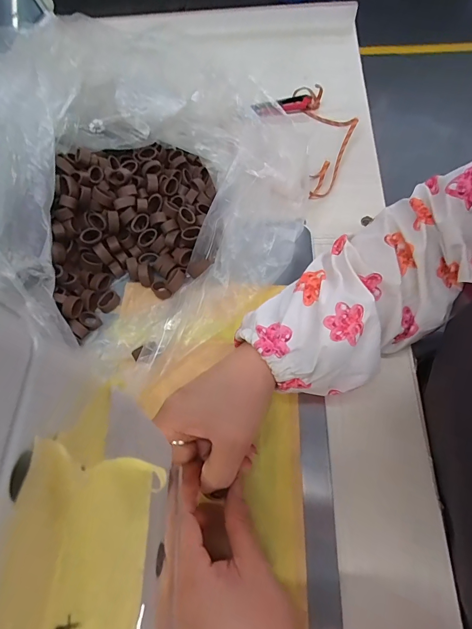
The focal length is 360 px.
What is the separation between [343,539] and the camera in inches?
10.17

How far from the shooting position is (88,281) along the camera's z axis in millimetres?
336

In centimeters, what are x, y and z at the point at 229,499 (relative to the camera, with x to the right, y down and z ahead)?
(-0.4, 12.5, 24.0)

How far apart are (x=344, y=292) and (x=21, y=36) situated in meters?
0.431

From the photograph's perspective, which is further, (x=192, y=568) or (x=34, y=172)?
(x=34, y=172)

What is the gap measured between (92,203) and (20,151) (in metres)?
0.068

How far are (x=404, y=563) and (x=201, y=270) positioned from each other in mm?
272

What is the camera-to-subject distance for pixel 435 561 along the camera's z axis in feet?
0.806

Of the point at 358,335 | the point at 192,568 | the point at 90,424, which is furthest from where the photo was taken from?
the point at 358,335

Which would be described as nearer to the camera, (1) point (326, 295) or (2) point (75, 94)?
(1) point (326, 295)

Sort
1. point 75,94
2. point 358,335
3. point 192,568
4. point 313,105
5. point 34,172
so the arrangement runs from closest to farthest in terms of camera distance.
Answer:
point 192,568, point 358,335, point 34,172, point 75,94, point 313,105

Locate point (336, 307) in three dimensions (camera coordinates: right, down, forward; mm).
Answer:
(67, -5, 237)

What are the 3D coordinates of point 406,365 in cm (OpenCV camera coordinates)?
(14.4, 4.3, 30.1)

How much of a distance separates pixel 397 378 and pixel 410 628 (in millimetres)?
166

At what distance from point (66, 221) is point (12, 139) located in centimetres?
7.8

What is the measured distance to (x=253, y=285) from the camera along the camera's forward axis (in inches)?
12.98

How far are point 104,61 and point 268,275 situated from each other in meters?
0.318

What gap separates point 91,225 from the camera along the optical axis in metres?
0.340

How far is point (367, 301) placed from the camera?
0.798 feet

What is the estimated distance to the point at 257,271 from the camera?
13.17 inches

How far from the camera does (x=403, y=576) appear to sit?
0.798 ft

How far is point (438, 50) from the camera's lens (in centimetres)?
192.6

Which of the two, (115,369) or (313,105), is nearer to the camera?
(115,369)
